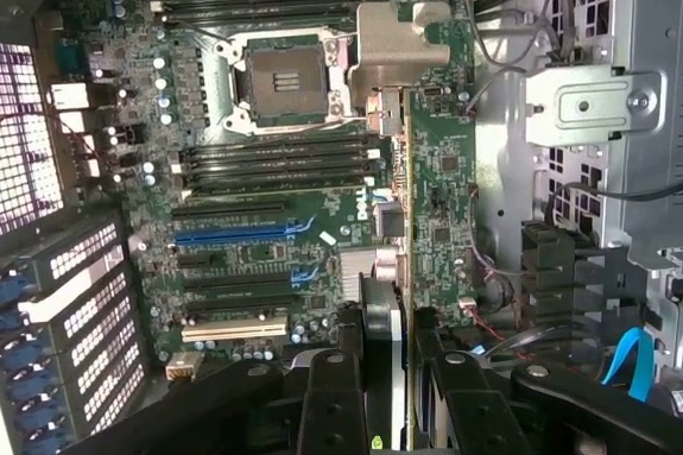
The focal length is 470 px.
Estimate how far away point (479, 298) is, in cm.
40.0
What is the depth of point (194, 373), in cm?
38.1
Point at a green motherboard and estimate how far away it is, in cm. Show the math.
Position in the image: (251, 223)
Edges: (101, 163), (474, 145)
Apparent size = sqrt((474 - 101)^2 + (163 - 145)^2) = 373 px
Physical size ≈ 28.9 cm
Depth = focal length * physical size / apparent size = 470 * 28.9 / 373 = 36.4 cm
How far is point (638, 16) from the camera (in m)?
0.279
